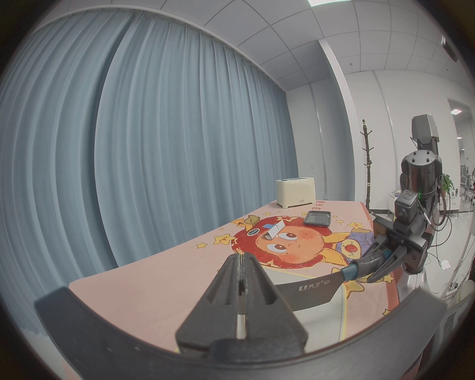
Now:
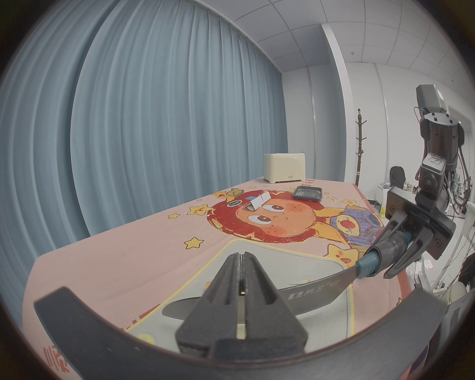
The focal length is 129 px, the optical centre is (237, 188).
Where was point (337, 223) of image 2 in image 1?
[342, 248]
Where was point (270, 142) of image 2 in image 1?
[280, 161]
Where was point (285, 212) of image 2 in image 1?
[297, 239]
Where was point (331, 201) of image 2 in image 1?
[339, 226]
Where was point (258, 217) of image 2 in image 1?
[275, 246]
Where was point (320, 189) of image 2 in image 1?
[329, 213]
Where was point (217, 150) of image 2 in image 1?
[231, 174]
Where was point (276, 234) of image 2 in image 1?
[291, 261]
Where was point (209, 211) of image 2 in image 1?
[232, 241]
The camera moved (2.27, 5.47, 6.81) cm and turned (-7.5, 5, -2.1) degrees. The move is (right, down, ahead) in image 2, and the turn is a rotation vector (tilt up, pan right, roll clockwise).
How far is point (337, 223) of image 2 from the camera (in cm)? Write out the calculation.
Match in image 1: (342, 248)
Lens distortion: too large to triangulate
Depth by eye ≈ 25.0 cm
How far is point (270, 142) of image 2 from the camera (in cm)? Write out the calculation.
Match in image 1: (280, 161)
Lens distortion: small
Corrected for the turn = (280, 161) rotated by (7.5, -5, 2.1) degrees = (270, 145)
Parallax in y = 145 − 142 = 3 px, too small to triangulate
Depth by eye ≈ 205.2 cm
